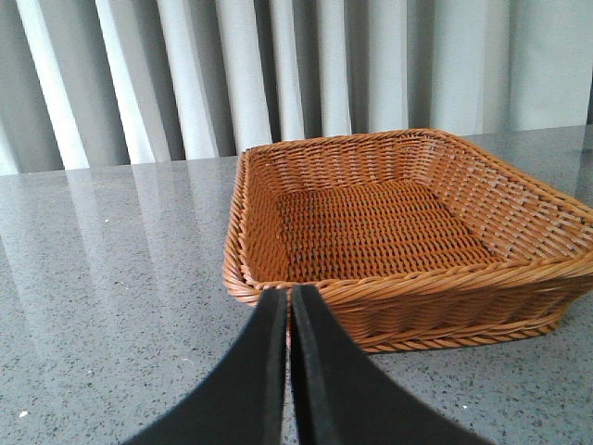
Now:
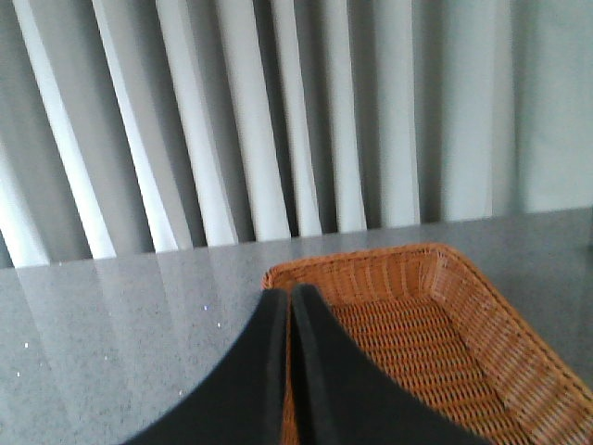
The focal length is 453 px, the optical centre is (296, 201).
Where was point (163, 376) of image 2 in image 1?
[128, 246]
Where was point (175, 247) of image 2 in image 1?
[152, 161]
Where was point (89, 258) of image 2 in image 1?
[60, 169]
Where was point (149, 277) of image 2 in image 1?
[122, 180]
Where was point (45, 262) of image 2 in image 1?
[14, 172]
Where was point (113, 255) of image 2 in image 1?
[86, 166]
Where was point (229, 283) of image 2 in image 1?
[206, 182]
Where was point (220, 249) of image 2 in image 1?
[198, 161]
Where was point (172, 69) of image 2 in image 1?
out of view
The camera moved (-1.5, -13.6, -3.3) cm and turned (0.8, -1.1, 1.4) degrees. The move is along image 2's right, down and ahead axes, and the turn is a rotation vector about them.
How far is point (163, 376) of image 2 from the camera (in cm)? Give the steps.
Same point in image 1: (128, 246)
Lens distortion: small
Without the rotation = (128, 246) rotated by (-0.8, 1.1, -1.4) degrees = (139, 256)
Shift in y = 256 - 376 = -120 px
Pixels from centre = 256 - 201 = 55 px
Depth = (focal length * move down - pixels from centre * move ahead) / shift = (453 * (-13.6) - 55 * (-3.3)) / (-120) = (-6160.8 - (-181.5)) / (-120) = -5979.3 / (-120) = 49.8 cm
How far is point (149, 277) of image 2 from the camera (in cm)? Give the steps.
Same point in image 1: (122, 180)
Lens distortion: small
Without the rotation = (122, 180) rotated by (-0.8, 1.1, -1.4) degrees = (132, 191)
Shift in y = 191 - 277 = -86 px
Pixels from centre = 191 - 201 = -10 px
Depth = (focal length * move down - pixels from centre * move ahead) / shift = (453 * (-13.6) - (-10) * (-3.3)) / (-86) = (-6160.8 - 33) / (-86) = -6193.8 / (-86) = 72.0 cm
